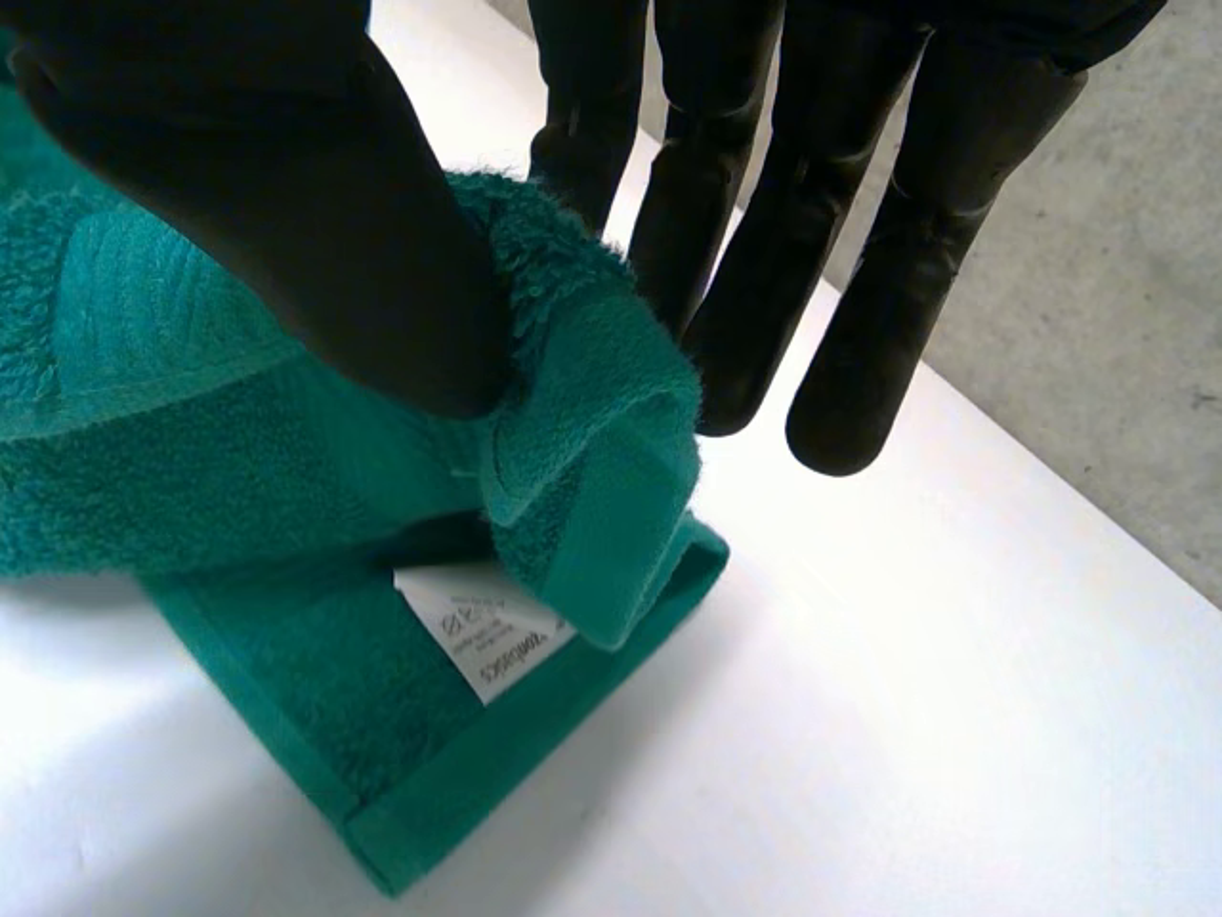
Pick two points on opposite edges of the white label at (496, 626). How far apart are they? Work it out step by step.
True size ~ 3.8 cm
Endpoints: (450, 566), (529, 669)
Size in the image = sqrt((529 - 450)**2 + (669 - 566)**2) = 130 px
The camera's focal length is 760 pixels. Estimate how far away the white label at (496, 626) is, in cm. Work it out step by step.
Depth = focal length * true size / size in the image = 760 * 3.8 / 130 = 22.2 cm
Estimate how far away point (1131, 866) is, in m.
0.286
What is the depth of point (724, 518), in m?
0.320
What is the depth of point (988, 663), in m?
0.337
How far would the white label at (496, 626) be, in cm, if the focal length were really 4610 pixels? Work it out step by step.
Depth = focal length * true size / size in the image = 4610 * 3.8 / 130 = 134.8 cm
